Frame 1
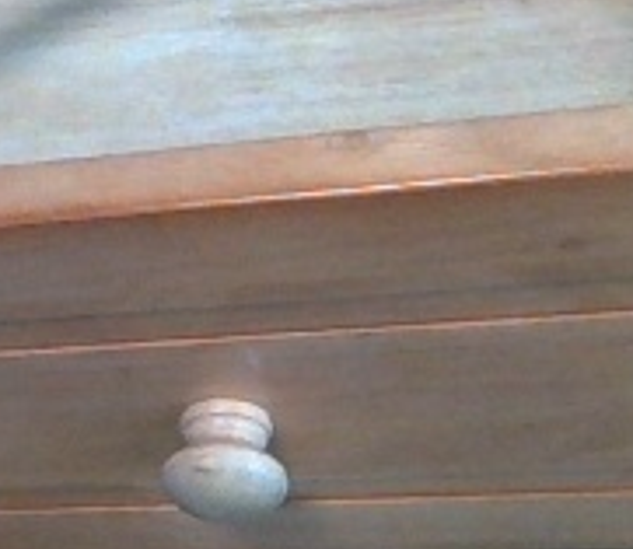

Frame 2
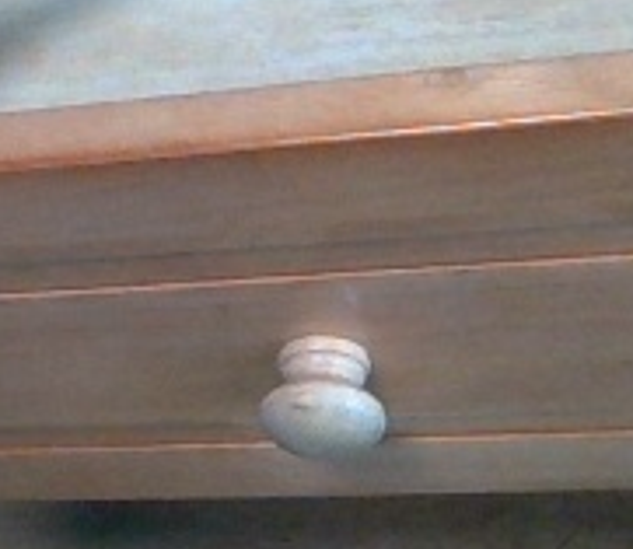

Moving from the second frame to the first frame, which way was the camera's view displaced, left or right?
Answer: right
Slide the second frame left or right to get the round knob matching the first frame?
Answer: left
